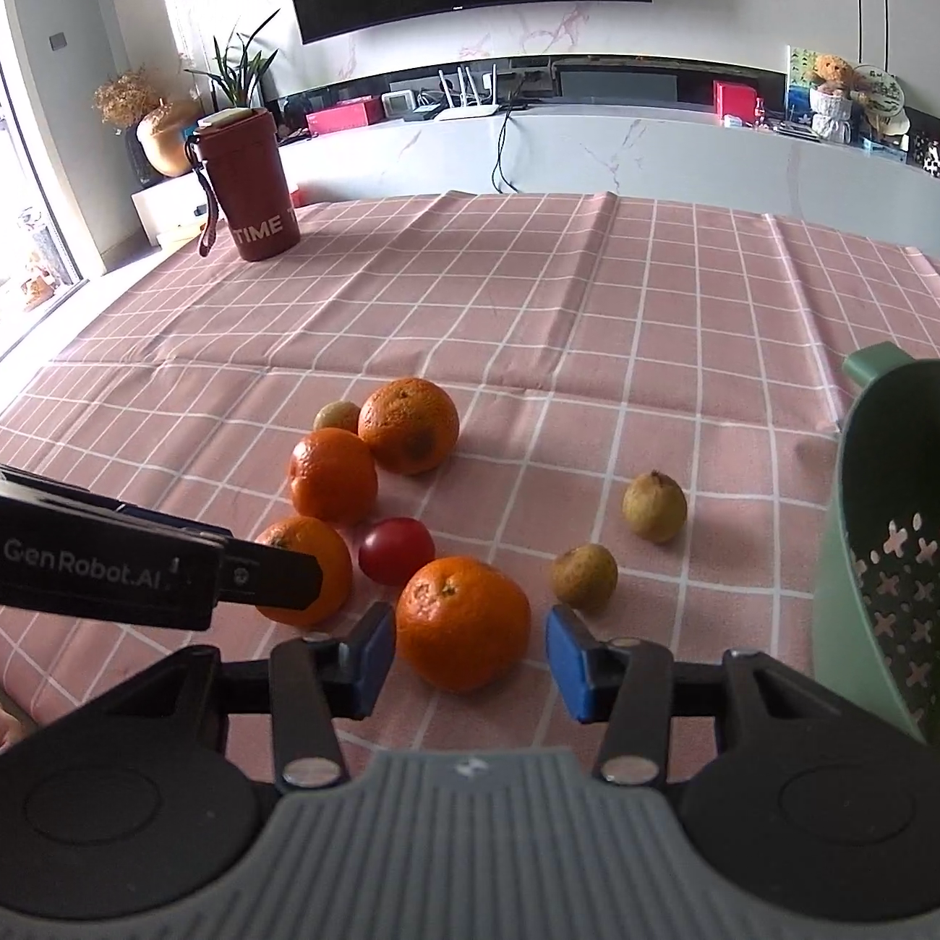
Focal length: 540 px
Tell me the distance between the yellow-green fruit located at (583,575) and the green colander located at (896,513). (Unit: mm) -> 145 millimetres
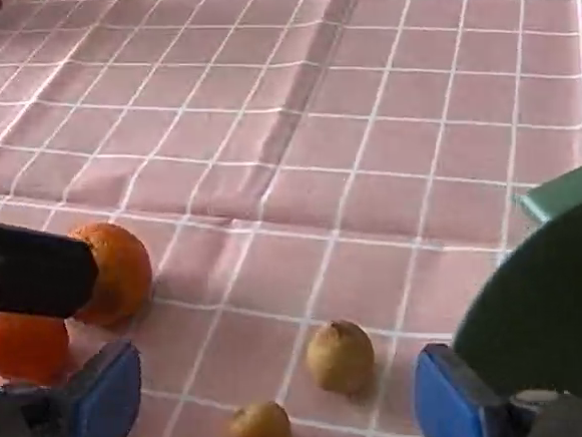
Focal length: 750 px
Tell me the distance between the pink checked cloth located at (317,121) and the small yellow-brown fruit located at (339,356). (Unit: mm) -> 171 millimetres
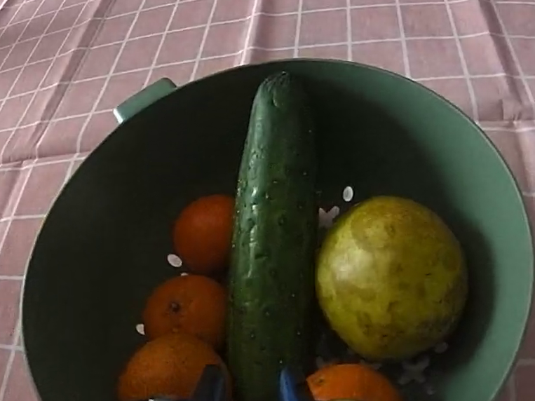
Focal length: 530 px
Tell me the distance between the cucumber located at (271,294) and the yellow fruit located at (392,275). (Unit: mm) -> 51 millimetres
